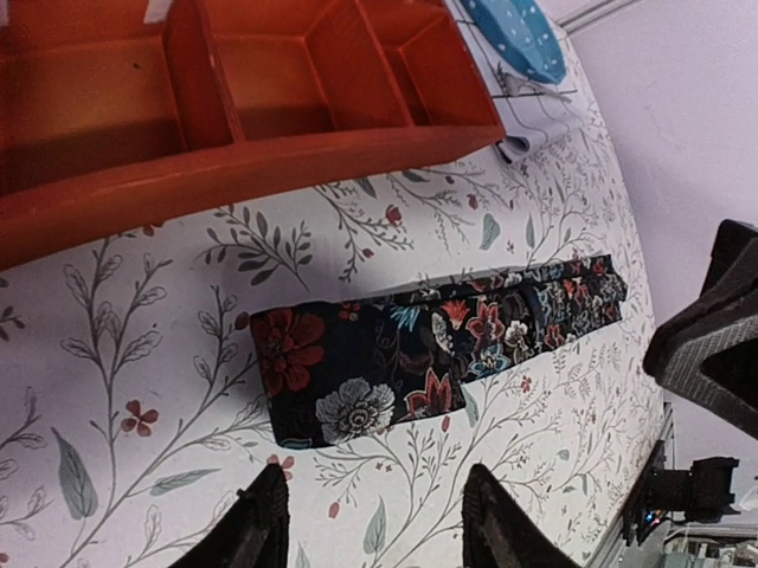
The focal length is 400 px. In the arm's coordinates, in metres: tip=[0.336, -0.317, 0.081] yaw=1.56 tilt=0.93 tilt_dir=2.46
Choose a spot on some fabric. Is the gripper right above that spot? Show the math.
Fabric: at (351, 369)
Where the gripper would land: (257, 439)
Gap right in the image: about 0.011 m
Gap up in the image: about 0.030 m
Image right, in the arm's axes = (cos(yaw), sin(yaw)) = (cos(1.56), sin(1.56)) = (0.011, 1.000)
Image up, in the arm's axes = (-sin(yaw), cos(yaw)) = (-1.000, 0.011)
Move = gap right * image right + gap up * image up = 0.011 * (0.011, 1.000) + 0.030 * (-1.000, 0.011) = (-0.030, 0.011) m
Goal = tip + move = (0.336, -0.317) + (-0.030, 0.011) = (0.306, -0.306) m
Length of the move = sqrt((-0.030)^2 + 0.011^2) = 0.032 m
Lined up (within 0.02 m)? 0.032 >= 0.02, so no
